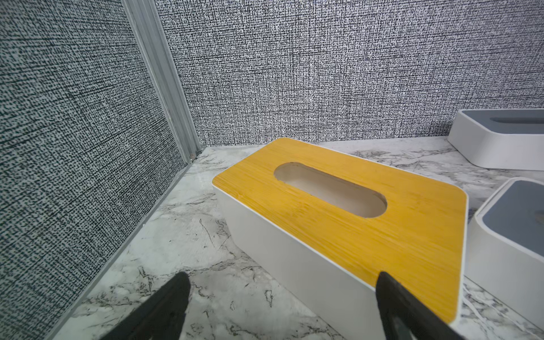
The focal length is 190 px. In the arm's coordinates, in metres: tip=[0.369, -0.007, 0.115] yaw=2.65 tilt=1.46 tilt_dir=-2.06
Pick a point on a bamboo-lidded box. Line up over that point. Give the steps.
Bamboo-lidded box: pixel (333, 217)
Going straight down, the gripper lands: below the picture
Offset right in the picture ≈ 0.042 m
Offset up in the picture ≈ 0.053 m
Picture right, in the arm's axes = (cos(yaw), sin(yaw)) = (cos(2.65), sin(2.65)) = (-0.882, 0.472)
Picture up, in the arm's axes = (-sin(yaw), cos(yaw)) = (-0.472, -0.882)
Move = offset right × picture right + offset up × picture up = 0.042 × (-0.882, 0.472) + 0.053 × (-0.472, -0.882) = (-0.062, -0.027) m
Target = tip + move = (0.369, -0.007) + (-0.062, -0.027) = (0.307, -0.034) m
Distance to move = √((-0.062)² + (-0.027)²) = 0.068 m
Already lined up (within 0.02 m)? 0.068 ≥ 0.02, so no
